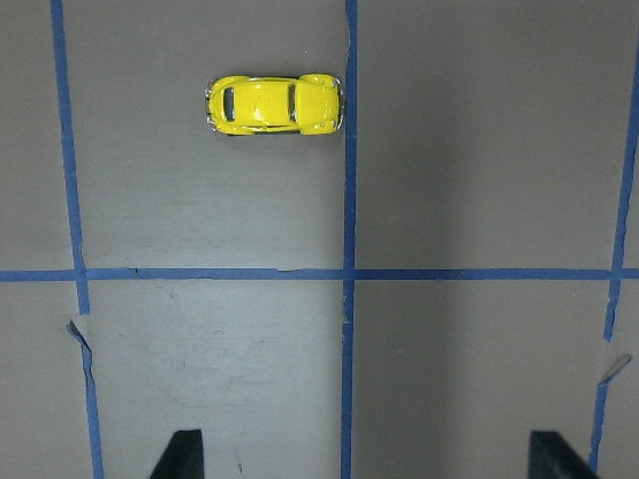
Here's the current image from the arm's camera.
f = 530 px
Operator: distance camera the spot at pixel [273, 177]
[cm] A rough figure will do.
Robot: Approx. 46 cm
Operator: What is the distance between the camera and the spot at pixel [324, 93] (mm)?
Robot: Approx. 424 mm
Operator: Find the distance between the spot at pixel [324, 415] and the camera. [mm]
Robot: Approx. 505 mm
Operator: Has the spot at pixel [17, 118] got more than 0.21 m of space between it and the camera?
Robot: Yes
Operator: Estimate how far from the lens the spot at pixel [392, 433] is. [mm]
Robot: Approx. 509 mm
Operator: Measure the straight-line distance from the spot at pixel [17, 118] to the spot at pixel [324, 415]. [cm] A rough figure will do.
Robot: Approx. 38 cm
